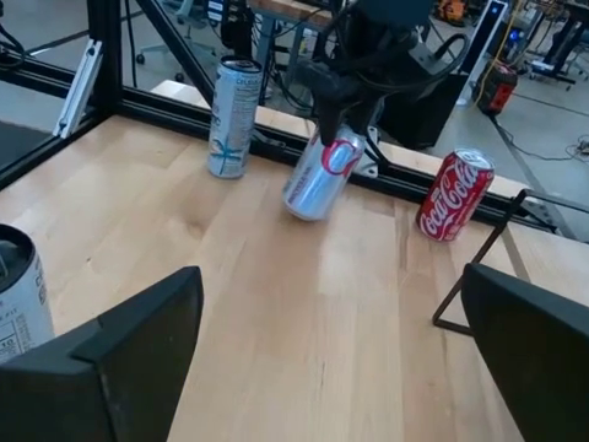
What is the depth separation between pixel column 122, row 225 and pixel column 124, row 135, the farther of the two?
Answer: Roughly 14.9cm
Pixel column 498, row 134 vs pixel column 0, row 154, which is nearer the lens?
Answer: Pixel column 0, row 154
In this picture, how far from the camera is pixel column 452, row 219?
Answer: Roughly 53.1cm
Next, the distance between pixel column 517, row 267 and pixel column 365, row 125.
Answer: Roughly 23.3cm
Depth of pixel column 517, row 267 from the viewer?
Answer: Roughly 31.2cm
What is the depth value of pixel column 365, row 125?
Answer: Roughly 46.6cm
